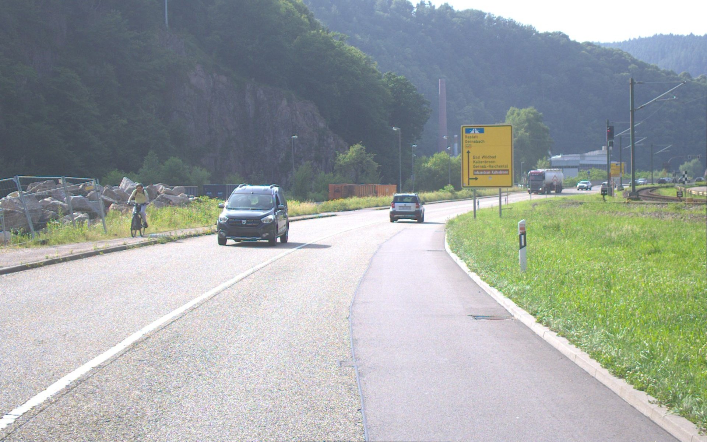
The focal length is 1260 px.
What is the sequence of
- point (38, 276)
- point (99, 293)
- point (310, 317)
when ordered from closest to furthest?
point (310, 317), point (99, 293), point (38, 276)

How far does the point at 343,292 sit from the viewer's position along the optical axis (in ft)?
67.6

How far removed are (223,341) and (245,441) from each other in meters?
5.50

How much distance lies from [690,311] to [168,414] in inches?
273

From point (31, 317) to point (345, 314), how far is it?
4.06 meters

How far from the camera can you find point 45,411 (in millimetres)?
9064

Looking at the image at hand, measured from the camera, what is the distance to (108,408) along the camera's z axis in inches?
365

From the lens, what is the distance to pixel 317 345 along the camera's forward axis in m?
13.3

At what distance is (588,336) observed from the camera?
494 inches

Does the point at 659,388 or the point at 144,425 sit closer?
the point at 144,425

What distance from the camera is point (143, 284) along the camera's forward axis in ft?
71.2

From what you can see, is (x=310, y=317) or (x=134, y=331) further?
(x=310, y=317)

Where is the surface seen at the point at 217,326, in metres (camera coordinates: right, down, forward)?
(-1.58, 1.29, 14.89)

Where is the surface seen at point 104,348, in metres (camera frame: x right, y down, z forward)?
(-2.50, 1.33, 12.78)

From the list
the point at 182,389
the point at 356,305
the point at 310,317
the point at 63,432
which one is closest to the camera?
the point at 63,432

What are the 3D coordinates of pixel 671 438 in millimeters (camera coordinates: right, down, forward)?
(2091, 1435, 8232)

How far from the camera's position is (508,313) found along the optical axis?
17237mm

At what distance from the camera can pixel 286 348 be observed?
12.9 metres

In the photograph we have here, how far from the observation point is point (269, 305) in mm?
18066

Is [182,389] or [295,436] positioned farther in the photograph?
[182,389]

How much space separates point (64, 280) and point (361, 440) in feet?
48.7

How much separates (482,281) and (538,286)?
190 inches

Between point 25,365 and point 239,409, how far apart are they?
3.07 m
